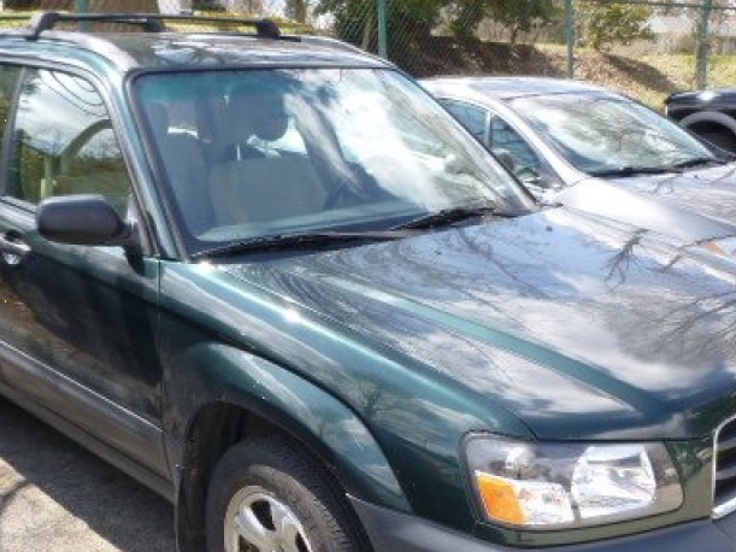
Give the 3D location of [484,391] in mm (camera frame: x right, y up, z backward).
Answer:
(272, -269, -2213)

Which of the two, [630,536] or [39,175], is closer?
[630,536]

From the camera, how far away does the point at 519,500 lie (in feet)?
6.93

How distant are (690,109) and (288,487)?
8.88 meters

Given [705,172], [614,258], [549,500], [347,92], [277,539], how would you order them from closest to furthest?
[549,500], [277,539], [614,258], [347,92], [705,172]

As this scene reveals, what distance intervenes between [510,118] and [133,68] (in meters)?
3.15

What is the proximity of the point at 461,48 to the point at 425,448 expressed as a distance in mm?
16647

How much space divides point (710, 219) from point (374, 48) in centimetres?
1021

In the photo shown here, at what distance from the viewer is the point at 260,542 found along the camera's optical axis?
2664 mm

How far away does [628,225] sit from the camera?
3.61 metres

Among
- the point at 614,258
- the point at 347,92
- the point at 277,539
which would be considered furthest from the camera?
the point at 347,92

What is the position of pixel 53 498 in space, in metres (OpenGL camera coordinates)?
(-1.32, -0.93, -3.95)

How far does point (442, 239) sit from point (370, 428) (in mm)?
1001

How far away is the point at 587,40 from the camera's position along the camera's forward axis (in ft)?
75.1

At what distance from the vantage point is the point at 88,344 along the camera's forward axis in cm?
322

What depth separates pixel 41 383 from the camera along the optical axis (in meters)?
3.53

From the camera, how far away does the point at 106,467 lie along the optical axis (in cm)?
423

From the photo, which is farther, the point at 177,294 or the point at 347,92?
the point at 347,92

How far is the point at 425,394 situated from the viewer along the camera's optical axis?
87.6 inches

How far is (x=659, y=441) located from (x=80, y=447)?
303 centimetres

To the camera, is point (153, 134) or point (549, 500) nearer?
point (549, 500)

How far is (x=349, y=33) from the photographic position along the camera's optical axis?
14.4m

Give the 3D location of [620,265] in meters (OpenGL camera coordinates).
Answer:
(0.80, 0.03, -3.03)
